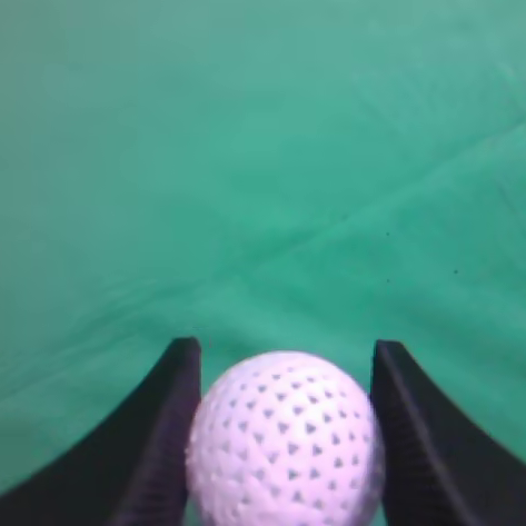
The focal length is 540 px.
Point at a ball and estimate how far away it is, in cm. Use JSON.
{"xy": [286, 448], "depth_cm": 9.1}
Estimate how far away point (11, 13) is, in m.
0.211
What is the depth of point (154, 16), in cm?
20.7
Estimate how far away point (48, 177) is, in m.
0.208
